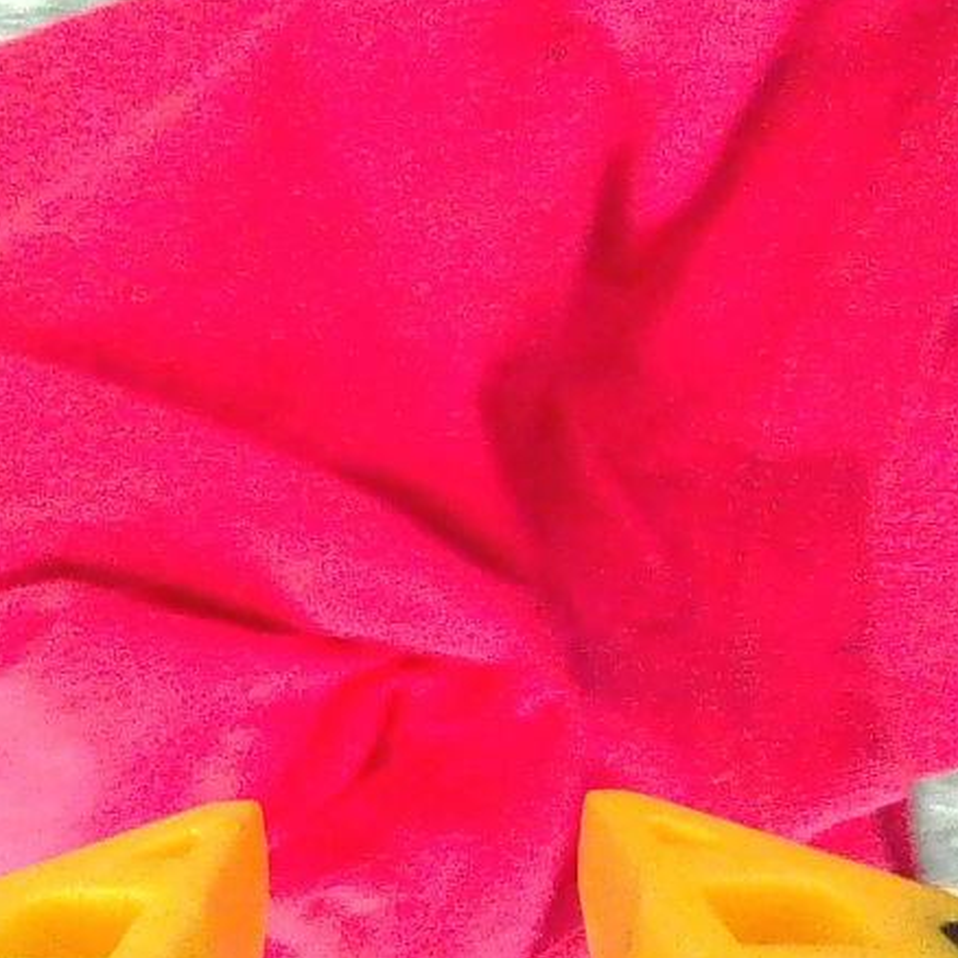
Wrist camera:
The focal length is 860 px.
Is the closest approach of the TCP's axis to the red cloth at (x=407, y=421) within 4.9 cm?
yep

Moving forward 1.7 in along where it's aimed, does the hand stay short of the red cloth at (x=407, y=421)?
yep

